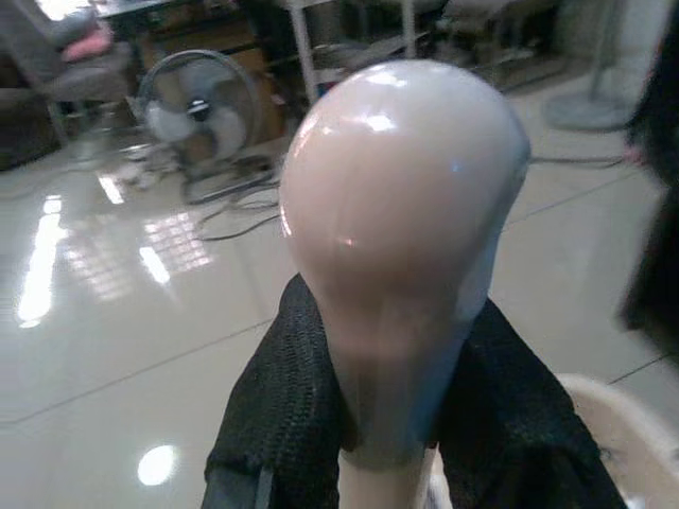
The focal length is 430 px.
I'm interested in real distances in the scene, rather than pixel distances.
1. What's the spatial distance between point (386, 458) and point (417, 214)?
5 cm
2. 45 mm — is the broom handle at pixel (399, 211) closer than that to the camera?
nope
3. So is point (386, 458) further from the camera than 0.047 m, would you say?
yep
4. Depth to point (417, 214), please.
7 cm
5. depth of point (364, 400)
6 cm
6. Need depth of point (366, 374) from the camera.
6 cm
